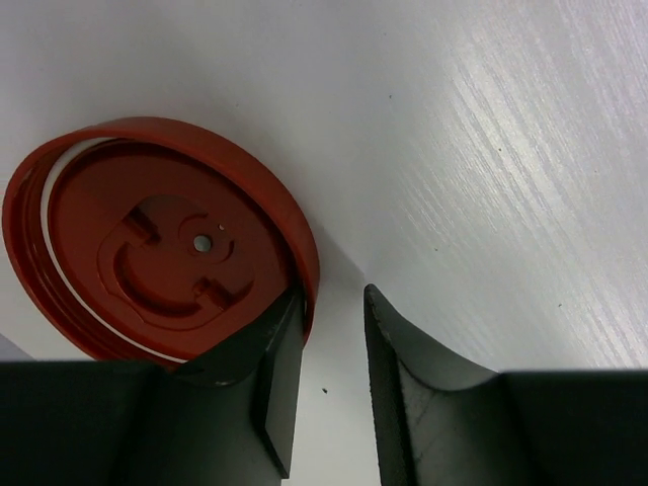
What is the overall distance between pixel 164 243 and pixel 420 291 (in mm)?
95

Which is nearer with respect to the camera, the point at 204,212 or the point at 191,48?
the point at 191,48

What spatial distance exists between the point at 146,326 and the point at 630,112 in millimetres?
181

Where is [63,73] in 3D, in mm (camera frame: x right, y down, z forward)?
(-84, -54, 123)

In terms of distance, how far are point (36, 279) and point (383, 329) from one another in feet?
0.467

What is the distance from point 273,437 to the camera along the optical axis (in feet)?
0.257

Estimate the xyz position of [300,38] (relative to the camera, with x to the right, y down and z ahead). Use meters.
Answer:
(-0.008, -0.056, 0.108)

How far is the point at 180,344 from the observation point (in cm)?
16.3

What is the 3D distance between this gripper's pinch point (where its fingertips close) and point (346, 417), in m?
0.078

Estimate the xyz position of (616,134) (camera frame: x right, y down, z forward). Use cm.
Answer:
(8.0, -3.0, 10.8)

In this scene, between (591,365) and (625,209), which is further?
(591,365)

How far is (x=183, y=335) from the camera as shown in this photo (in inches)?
6.29

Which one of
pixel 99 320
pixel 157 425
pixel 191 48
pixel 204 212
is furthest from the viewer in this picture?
pixel 99 320

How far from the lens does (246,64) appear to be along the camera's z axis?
0.114 metres

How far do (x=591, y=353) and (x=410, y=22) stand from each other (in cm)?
13.5

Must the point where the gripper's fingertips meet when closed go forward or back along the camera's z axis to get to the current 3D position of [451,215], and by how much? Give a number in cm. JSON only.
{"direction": "back", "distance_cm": 2.1}

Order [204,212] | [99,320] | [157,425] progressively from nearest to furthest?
[157,425] → [204,212] → [99,320]

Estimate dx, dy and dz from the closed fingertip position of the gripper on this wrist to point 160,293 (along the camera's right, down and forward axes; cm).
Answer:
(-6.8, 0.1, 0.8)

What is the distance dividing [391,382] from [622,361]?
0.426 feet

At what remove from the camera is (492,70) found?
0.344 ft

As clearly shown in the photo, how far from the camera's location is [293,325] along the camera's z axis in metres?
0.111

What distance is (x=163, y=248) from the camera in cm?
14.5

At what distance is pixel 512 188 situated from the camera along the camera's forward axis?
0.121m

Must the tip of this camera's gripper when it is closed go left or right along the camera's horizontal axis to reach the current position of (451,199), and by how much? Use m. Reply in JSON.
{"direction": "right", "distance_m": 0.038}

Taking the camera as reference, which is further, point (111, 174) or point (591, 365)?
point (591, 365)

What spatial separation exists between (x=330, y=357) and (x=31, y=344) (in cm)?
15.5

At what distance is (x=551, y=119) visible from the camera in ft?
0.358
